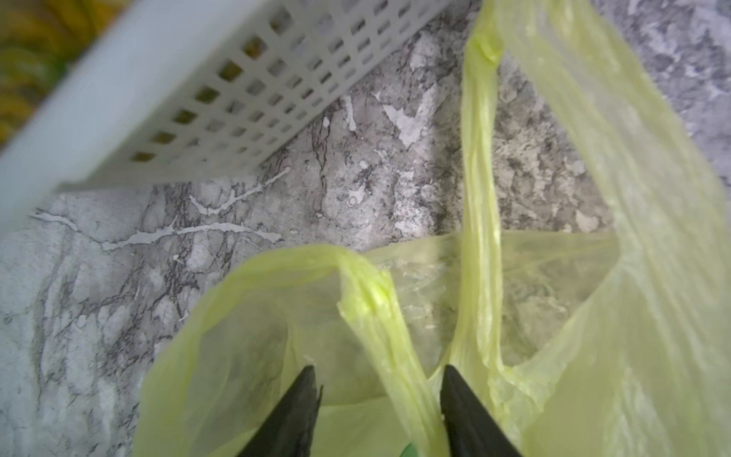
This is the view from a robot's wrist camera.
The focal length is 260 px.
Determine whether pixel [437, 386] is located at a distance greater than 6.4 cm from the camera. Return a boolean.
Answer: true
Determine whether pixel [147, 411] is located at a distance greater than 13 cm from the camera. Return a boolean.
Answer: true
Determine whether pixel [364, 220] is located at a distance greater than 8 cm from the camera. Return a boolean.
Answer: true
